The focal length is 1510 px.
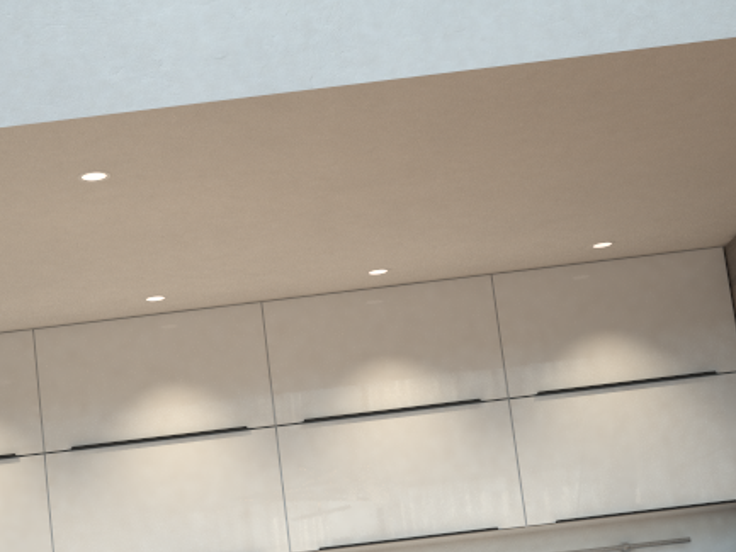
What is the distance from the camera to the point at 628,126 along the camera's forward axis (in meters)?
4.20

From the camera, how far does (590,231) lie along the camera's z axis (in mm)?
5256

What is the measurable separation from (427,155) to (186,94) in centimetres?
86

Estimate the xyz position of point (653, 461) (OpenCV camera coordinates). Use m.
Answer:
(1.03, 0.67, 5.51)

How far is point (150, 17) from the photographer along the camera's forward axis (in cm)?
365

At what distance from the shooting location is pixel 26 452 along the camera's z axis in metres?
5.46

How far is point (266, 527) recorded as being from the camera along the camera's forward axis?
542cm

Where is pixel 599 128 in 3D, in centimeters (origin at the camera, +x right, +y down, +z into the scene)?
(62, -39, 418)

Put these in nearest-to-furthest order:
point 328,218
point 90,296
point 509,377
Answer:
point 328,218, point 90,296, point 509,377

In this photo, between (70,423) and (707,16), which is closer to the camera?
(707,16)

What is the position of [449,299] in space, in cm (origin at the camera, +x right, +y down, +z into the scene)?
(30, 9, 564)

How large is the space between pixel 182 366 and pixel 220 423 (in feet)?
0.85

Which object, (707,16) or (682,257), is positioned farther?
(682,257)

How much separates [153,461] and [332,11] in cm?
233

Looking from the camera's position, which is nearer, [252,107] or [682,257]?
[252,107]

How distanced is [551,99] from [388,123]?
415 mm

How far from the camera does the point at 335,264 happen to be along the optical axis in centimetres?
523

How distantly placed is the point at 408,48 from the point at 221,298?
6.72 feet

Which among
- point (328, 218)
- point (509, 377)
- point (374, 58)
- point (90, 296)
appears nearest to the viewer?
point (374, 58)

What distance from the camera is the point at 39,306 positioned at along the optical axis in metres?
5.27

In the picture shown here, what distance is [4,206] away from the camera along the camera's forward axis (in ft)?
13.6

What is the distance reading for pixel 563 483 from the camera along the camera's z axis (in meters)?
5.48

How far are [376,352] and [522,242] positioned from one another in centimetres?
71
